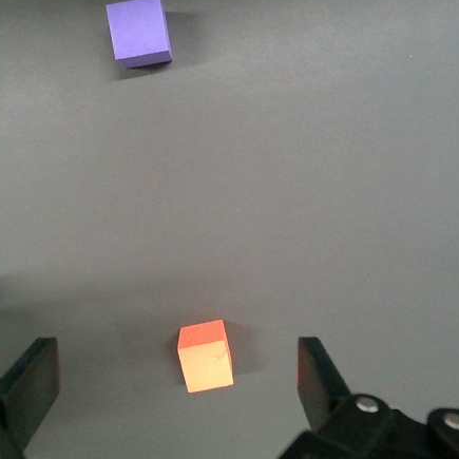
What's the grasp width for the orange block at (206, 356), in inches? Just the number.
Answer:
2.6
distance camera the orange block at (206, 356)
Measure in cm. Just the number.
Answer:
52.2
